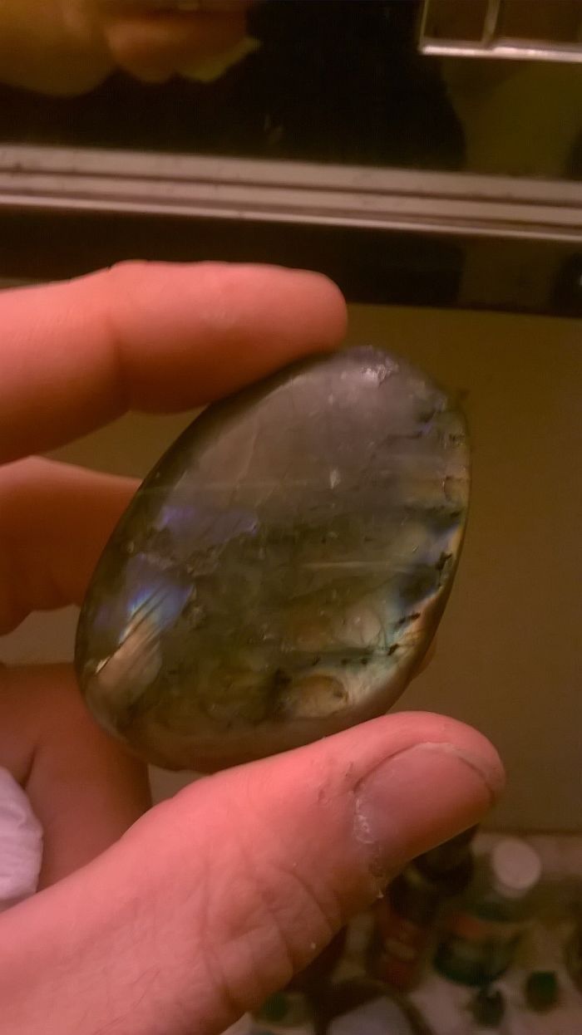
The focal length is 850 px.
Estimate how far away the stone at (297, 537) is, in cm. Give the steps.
Edges: (279, 372), (276, 753)
Physical size ≈ 5.0 cm
Size in pixels = √((279 − 276)² + (753 − 372)²) = 381 px
Depth = focal length × physical size ÷ size in pixels = 850 × 5.0 ÷ 381 = 11.2 cm
